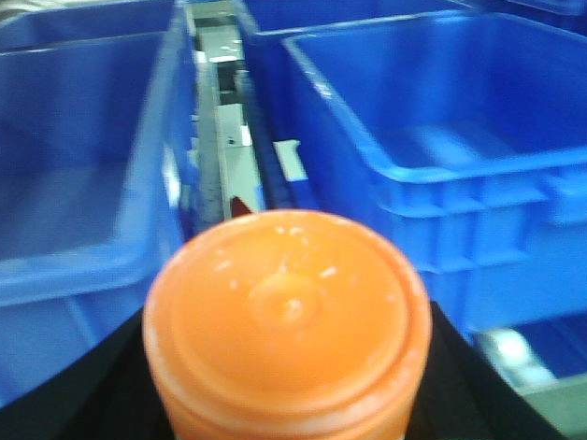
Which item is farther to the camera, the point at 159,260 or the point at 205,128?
the point at 205,128

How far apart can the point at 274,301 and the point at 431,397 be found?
0.032 metres

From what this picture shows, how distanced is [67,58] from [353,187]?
1.393ft

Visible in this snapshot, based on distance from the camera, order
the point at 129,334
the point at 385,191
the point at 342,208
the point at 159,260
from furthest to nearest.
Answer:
the point at 342,208 > the point at 385,191 > the point at 159,260 > the point at 129,334

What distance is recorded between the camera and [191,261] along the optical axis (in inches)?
3.67

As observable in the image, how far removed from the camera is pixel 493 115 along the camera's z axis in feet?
2.231

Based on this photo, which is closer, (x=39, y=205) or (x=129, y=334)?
(x=129, y=334)

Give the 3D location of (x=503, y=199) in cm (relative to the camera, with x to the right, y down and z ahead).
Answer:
(13.2, -1.3, 29.5)

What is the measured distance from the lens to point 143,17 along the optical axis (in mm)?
879

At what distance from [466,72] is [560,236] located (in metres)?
0.421

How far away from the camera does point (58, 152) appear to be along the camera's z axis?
0.633 metres

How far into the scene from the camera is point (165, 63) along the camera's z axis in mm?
455

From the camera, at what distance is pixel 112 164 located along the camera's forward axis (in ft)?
2.124

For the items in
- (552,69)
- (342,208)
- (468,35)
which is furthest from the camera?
(468,35)

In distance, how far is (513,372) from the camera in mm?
366

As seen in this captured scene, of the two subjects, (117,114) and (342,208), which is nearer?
(342,208)

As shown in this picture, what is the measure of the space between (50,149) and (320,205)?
386 mm

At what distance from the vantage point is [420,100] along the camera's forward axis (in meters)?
0.684

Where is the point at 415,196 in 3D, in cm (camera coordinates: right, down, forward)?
(7.6, -1.5, 28.9)

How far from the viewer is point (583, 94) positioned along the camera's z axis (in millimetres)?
514

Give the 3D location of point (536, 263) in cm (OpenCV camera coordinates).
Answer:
(17.3, 3.1, 33.7)

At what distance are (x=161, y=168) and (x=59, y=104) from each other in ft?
1.314
